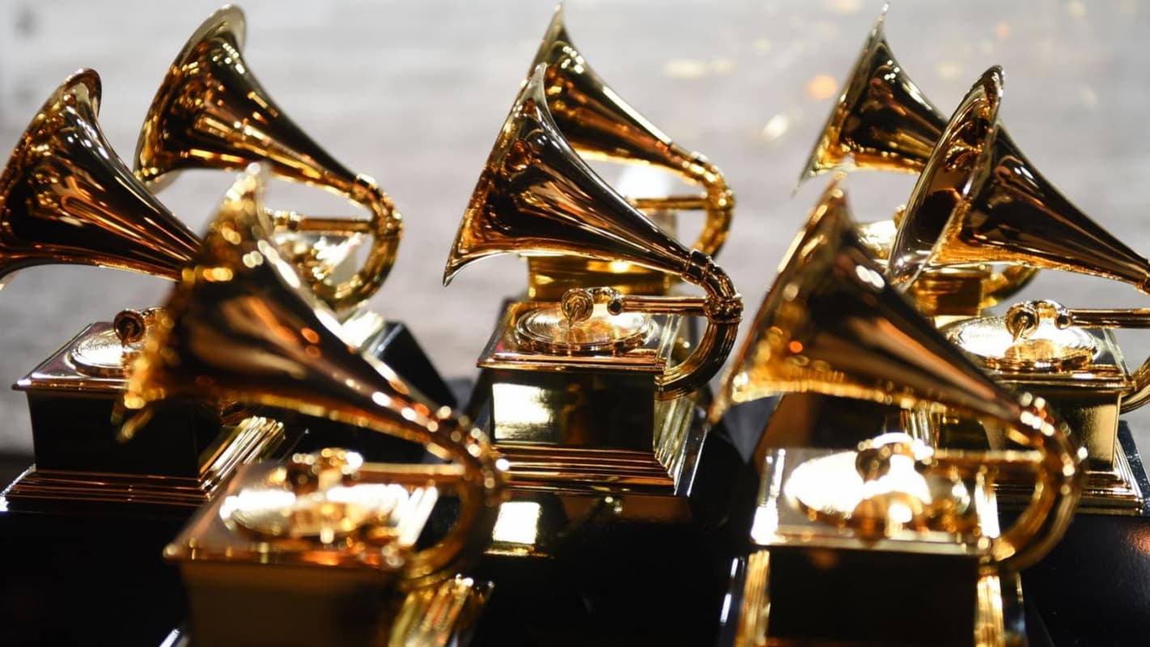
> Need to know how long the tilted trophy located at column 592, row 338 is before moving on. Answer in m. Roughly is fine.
0.22 m.
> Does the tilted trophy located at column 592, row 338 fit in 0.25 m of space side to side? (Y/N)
Y.
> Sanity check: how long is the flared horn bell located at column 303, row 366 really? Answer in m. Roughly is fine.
0.16 m.
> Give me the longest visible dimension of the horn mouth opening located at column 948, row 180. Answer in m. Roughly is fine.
0.12 m.
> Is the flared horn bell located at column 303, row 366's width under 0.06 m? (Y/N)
N.
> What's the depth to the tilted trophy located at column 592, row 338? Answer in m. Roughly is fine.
1.01 m.
